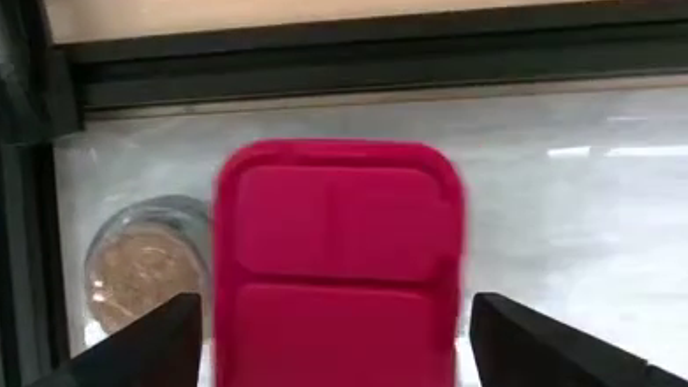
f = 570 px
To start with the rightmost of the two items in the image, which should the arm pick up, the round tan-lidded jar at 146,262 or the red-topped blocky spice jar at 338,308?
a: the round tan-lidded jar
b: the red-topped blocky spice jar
b

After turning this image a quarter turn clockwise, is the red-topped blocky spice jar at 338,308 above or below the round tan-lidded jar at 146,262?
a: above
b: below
b

